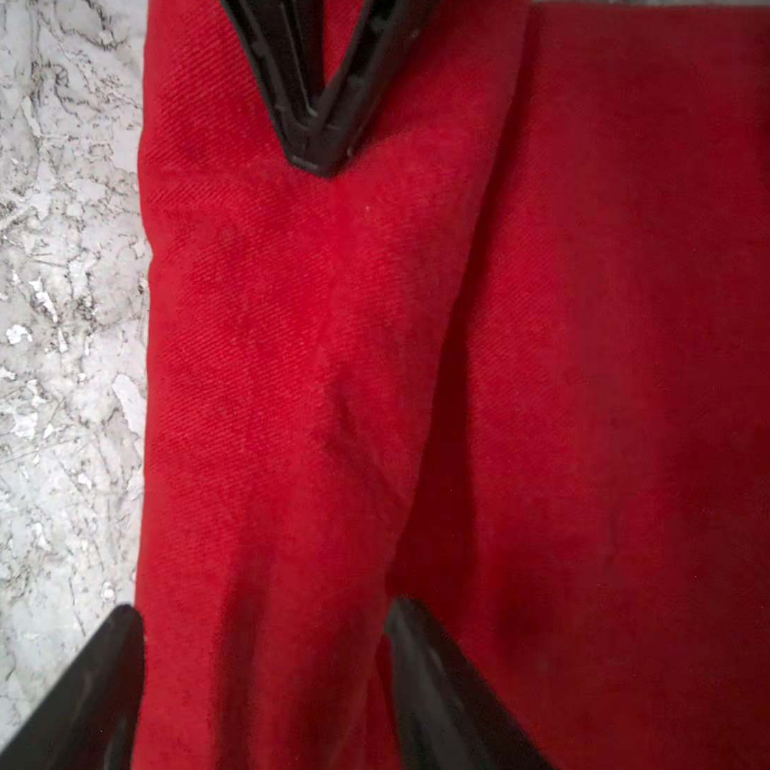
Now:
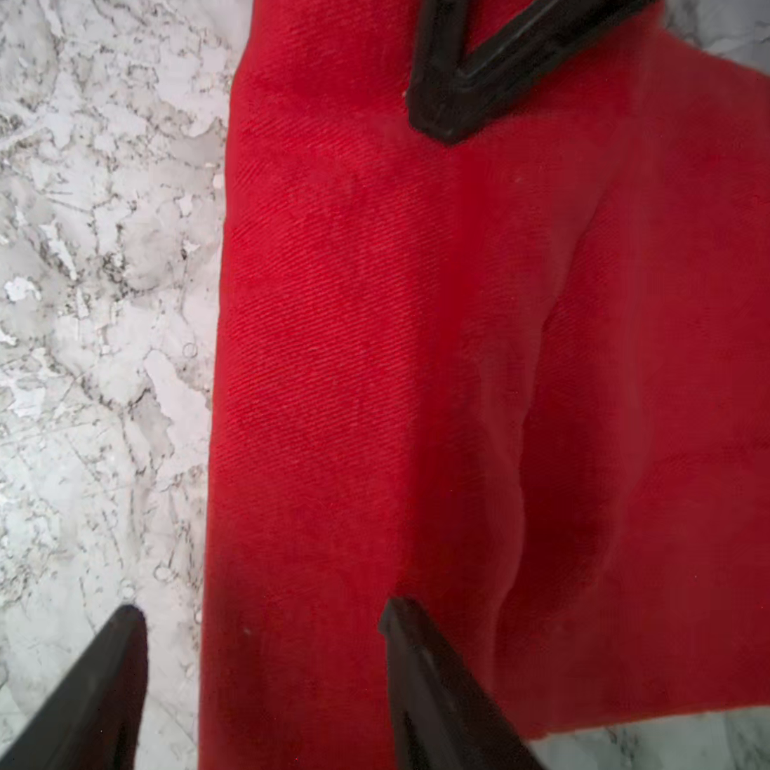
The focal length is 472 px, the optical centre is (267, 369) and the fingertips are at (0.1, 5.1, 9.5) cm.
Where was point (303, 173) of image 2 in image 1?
[191, 228]
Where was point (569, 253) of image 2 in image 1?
[459, 258]
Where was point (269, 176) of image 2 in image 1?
[166, 235]
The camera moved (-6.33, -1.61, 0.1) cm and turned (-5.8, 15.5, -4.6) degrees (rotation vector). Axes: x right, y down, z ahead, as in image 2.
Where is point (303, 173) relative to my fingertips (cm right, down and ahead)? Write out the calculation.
Same point in image 1: (191, 228)
Lens distortion: small
Without the rotation = (191, 228) rotated by (5.8, -15.5, 4.6) degrees = (60, 147)
Disparity in x = 60 - 303 = -243 px
Pixels from centre = 60 - 267 = -207 px
Depth = (focal length * move right - pixels from centre * move ahead) / disparity = (472 * (-6.33) - (-207) * 0.1) / (-243) = (-2987.76 - (-20.7)) / (-243) = -2967.06 / (-243) = 12.2 cm
Right of the camera ≈ 0.9 cm
Down from the camera ≈ -4.7 cm
From the fingertips = (right, down, depth) - fingertips = (0.9, -4.7, 12.2) - (0.1, 5.1, 9.5) = (0.8, -9.8, 2.7) cm
Between the fingers? no
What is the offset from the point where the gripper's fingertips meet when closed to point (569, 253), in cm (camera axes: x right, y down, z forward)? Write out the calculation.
Same point in image 1: (459, 258)
Lens distortion: small
Without the rotation = (459, 258) rotated by (5.8, -15.5, 4.6) degrees = (335, 226)
Disparity in x = 335 - 569 = -234 px
Pixels from centre = 335 - 267 = 68 px
Depth = (focal length * move right - pixels from centre * move ahead) / disparity = (472 * (-6.33) - 68 * 0.1) / (-234) = (-2987.76 - 6.8) / (-234) = -2994.56 / (-234) = 12.8 cm
Right of the camera ≈ 8.2 cm
Down from the camera ≈ -2.9 cm
From the fingertips = (right, down, depth) - fingertips = (8.2, -2.9, 12.8) - (0.1, 5.1, 9.5) = (8.1, -8.0, 3.3) cm
Between the fingers? no
